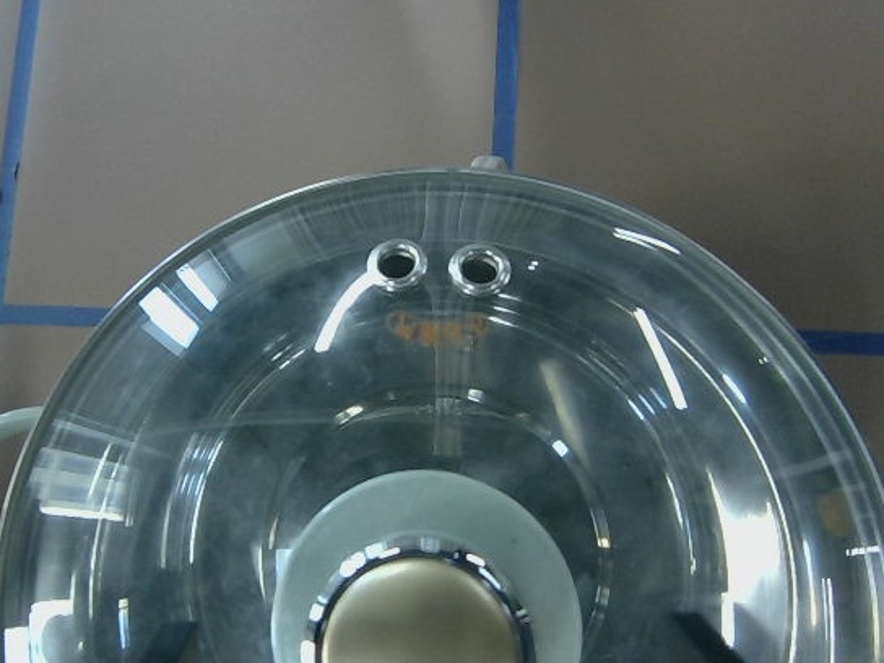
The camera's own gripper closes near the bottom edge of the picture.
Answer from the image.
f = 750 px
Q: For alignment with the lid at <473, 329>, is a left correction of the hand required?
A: No.
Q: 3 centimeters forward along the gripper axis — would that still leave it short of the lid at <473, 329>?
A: Yes.
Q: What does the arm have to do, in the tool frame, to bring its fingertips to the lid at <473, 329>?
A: Right: 1.7 centimeters, up: 6.1 centimeters and forward: 5.4 centimeters.
